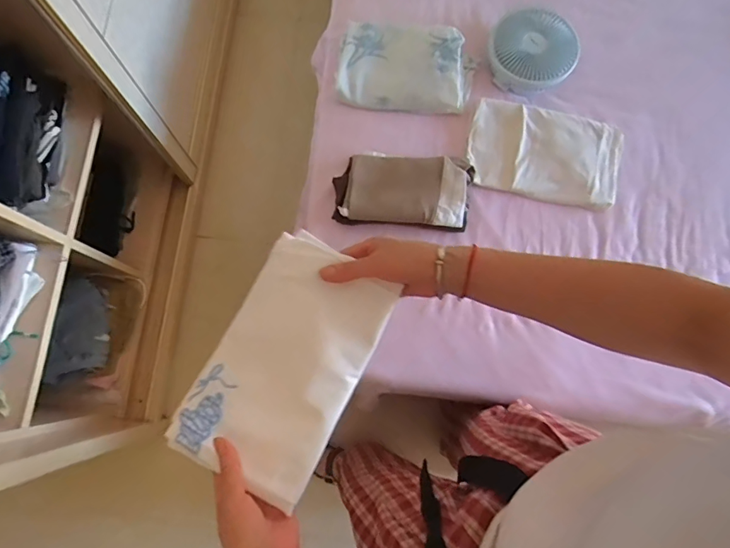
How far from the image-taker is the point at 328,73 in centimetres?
102.9

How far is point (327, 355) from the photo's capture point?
46.5cm

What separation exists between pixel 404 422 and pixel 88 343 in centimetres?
79.2

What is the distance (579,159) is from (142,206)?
1.090m

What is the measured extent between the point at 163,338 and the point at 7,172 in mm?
586

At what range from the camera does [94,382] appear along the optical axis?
1118 mm

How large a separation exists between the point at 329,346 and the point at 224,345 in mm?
109

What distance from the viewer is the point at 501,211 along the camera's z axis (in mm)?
941

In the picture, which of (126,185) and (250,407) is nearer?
(250,407)

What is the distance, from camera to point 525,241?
3.068 ft

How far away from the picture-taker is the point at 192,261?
1337 millimetres

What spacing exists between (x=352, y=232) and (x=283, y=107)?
1.098m

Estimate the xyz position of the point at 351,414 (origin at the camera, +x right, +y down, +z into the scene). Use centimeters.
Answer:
(-3.6, 36.8, 121.1)

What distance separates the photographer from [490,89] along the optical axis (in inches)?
40.16

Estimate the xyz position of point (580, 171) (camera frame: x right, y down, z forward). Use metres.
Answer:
(0.441, -0.210, 0.964)

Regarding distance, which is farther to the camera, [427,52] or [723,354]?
[427,52]

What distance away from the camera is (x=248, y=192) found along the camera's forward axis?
1.501m

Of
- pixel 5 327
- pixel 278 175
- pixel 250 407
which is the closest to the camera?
pixel 250 407

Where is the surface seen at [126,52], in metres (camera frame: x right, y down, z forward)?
(-0.462, -0.428, 0.882)

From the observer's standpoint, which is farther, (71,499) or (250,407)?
(71,499)

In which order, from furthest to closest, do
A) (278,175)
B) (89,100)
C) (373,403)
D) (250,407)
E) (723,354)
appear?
1. (278,175)
2. (373,403)
3. (89,100)
4. (250,407)
5. (723,354)

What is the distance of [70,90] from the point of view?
3.007 feet

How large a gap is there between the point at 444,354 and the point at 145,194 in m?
0.915
